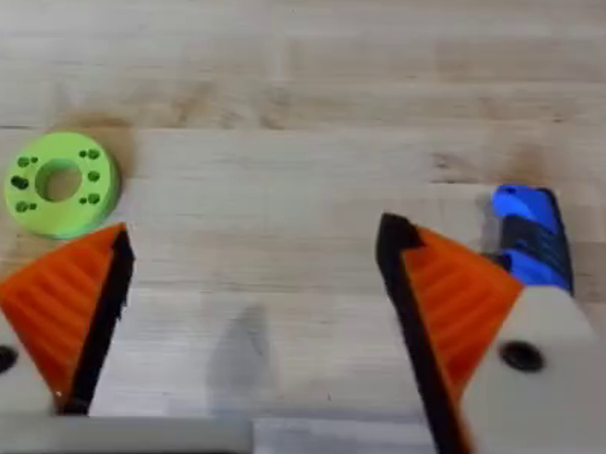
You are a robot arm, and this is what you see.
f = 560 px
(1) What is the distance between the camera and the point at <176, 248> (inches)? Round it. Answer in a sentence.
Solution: It's 17 in away.
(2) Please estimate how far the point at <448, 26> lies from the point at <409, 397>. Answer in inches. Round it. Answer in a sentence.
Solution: They're about 13 in apart.
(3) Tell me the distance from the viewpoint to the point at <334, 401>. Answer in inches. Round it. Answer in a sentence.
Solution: It's roughly 16 in from the lens.
